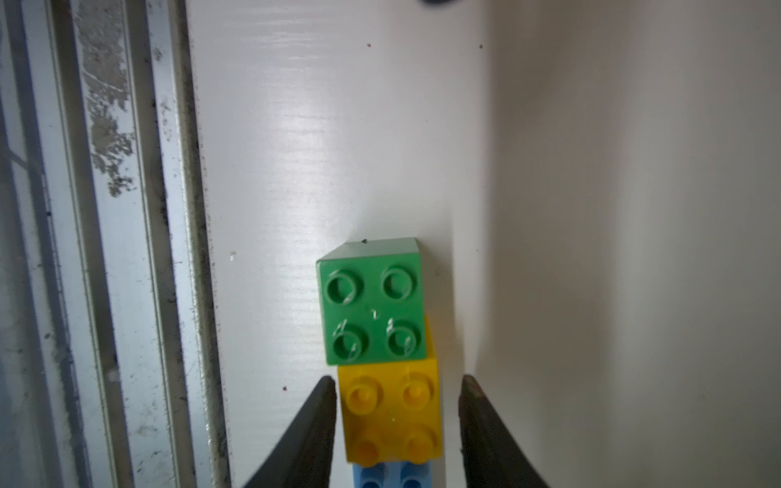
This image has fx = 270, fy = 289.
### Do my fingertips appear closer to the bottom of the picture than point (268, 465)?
No

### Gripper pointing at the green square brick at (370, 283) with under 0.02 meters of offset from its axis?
No

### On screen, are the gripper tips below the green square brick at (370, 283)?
Yes

